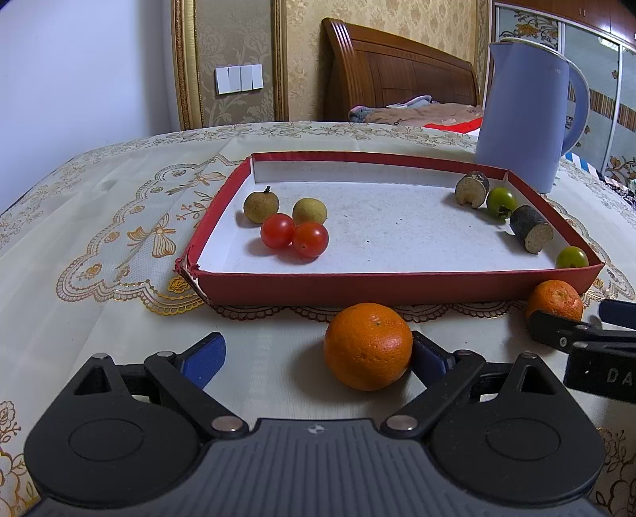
Distance (the wooden headboard at [378, 68], the red cherry tomato at [310, 239]):
1.315m
estimated width of the smaller orange at [367, 338]:
0.039m
the red cherry tomato at [310, 239] observed depth:
0.203m
